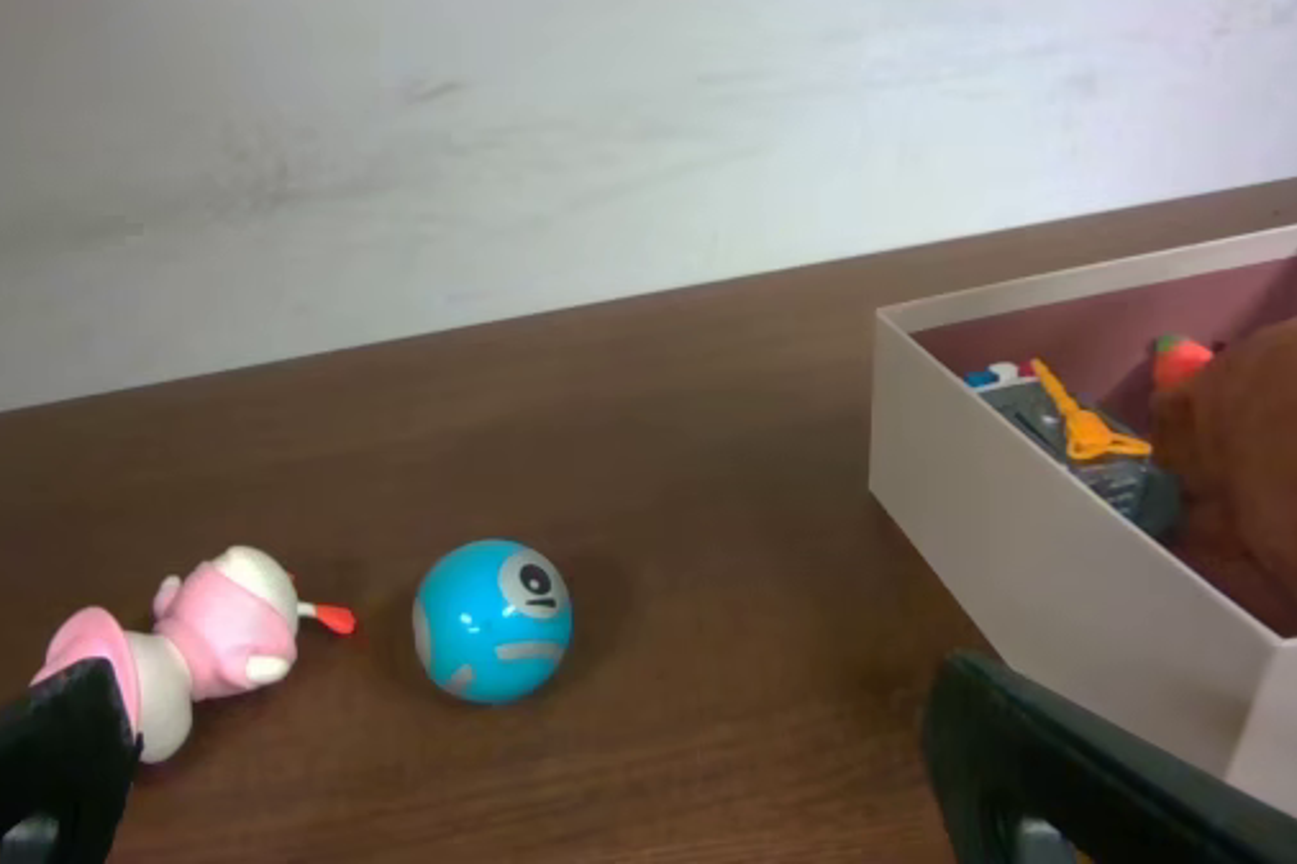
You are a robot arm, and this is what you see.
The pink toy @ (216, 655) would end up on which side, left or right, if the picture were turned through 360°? left
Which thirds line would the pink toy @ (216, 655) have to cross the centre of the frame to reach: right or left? right
